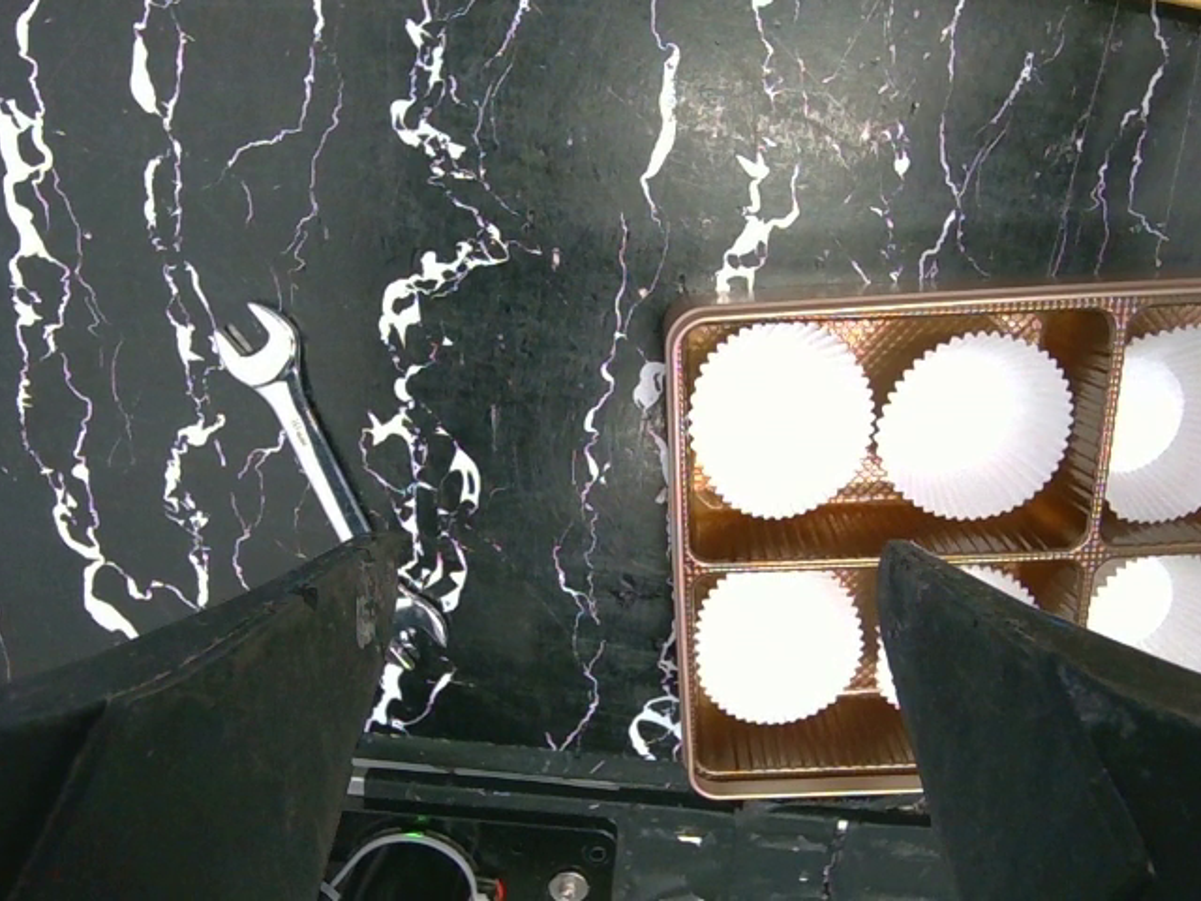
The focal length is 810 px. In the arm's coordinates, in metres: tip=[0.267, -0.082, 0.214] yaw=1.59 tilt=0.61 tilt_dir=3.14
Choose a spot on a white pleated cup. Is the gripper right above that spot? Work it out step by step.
White pleated cup: pixel (1188, 385)
Where the gripper would land: (633, 374)
Gap right in the image ≈ 0.214 m
Gap up in the image ≈ 0.002 m
Image right, in the arm's axes = (cos(yaw), sin(yaw)) = (cos(1.59), sin(1.59)) = (-0.019, 1.000)
Image up, in the arm's axes = (-sin(yaw), cos(yaw)) = (-1.000, -0.019)
Move = gap right × image right + gap up × image up = 0.214 × (-0.019, 1.000) + 0.002 × (-1.000, -0.019) = (-0.006, 0.214) m
Target = tip + move = (0.267, -0.082) + (-0.006, 0.214) = (0.261, 0.132) m
Length of the move = √((-0.006)² + 0.214²) = 0.214 m
Lined up (within 0.02 m)? 0.214 ≥ 0.02, so no
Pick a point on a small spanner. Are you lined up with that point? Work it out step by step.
Small spanner: pixel (265, 366)
Where the gripper would land: (633, 374)
Gap right in the image ≈ -0.152 m
Gap up in the image ≈ 0.004 m
Image right, in the arm's axes = (cos(yaw), sin(yaw)) = (cos(1.59), sin(1.59)) = (-0.019, 1.000)
Image up, in the arm's axes = (-sin(yaw), cos(yaw)) = (-1.000, -0.019)
Move = gap right × image right + gap up × image up = -0.152 × (-0.019, 1.000) + 0.004 × (-1.000, -0.019) = (-0.001, -0.152) m
Target = tip + move = (0.267, -0.082) + (-0.001, -0.152) = (0.266, -0.234) m
Length of the move = √((-0.001)² + (-0.152)²) = 0.152 m
Lined up (within 0.02 m)? 0.152 ≥ 0.02, so no
